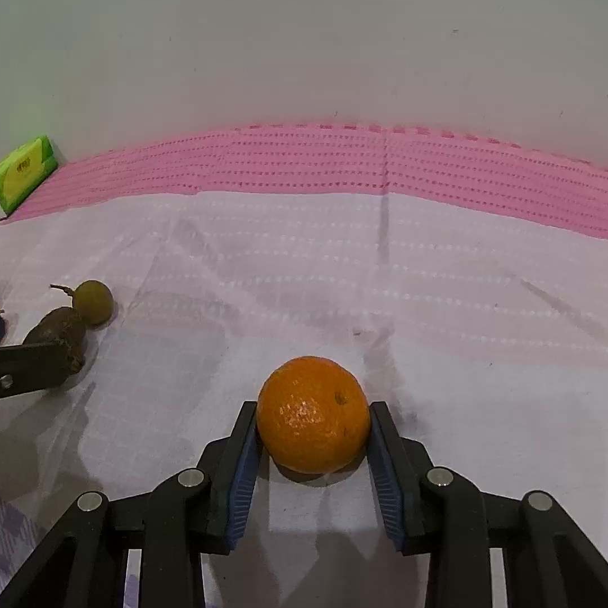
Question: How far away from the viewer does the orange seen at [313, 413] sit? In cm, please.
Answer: 9.8 cm

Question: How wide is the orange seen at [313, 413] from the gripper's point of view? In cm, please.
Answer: 3.5 cm

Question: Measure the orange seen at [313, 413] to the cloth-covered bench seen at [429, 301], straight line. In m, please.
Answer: 0.093 m

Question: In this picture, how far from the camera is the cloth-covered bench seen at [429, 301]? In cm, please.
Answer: 16.3 cm

